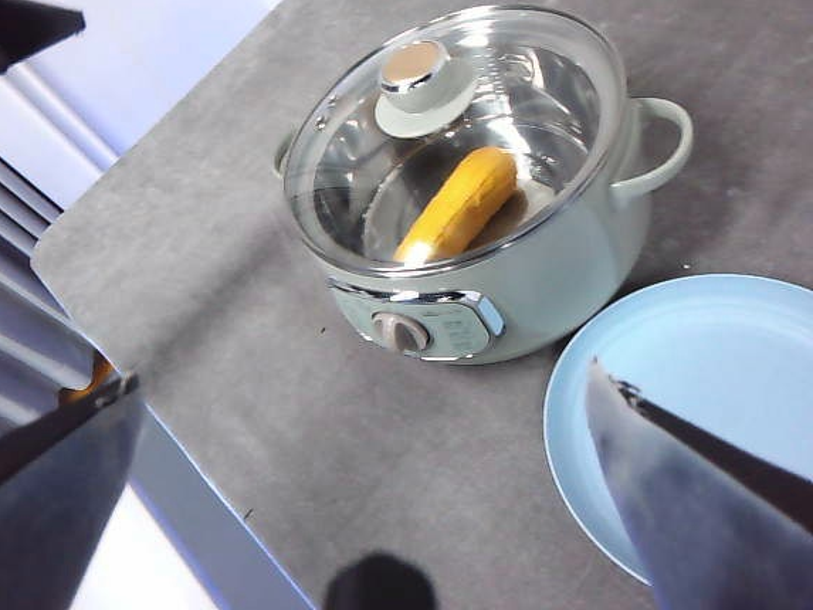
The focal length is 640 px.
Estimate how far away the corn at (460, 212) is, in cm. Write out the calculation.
Physical span ≈ 4.3 cm
Endpoints: (435, 193), (481, 229)
Apparent span = sqrt((481 - 435)^2 + (229 - 193)^2) = 58 px
Depth = focal length * physical span / apparent span = 640 * 4.3 / 58 = 47.4 cm
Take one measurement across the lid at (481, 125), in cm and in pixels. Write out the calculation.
Physical span ≈ 23.4 cm
Endpoints: (297, 218), (617, 58)
Apparent span = sqrt((617 - 297)^2 + (218 - 58)^2) = 358 px
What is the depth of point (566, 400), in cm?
42.1
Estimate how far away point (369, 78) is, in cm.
49.5
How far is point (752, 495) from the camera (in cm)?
8.6
